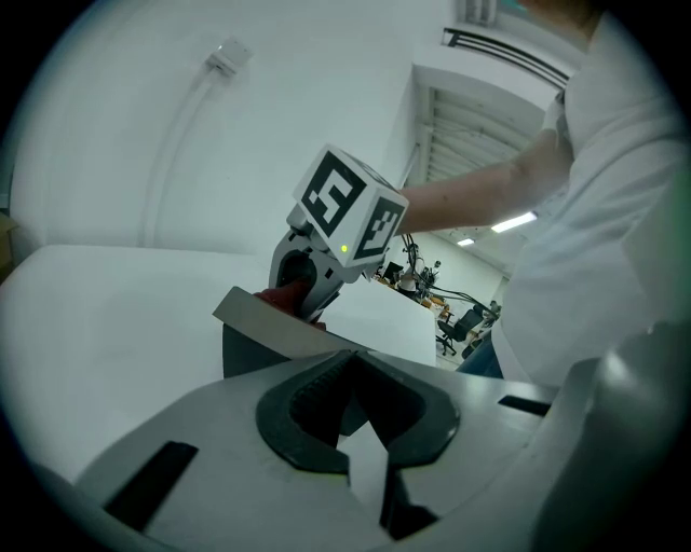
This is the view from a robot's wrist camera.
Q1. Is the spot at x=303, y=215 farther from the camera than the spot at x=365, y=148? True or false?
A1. false

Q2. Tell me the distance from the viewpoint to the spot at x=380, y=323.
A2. 16.2 in

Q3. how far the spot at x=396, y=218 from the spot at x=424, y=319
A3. 21.5 in

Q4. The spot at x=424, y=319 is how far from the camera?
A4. 22.4 in

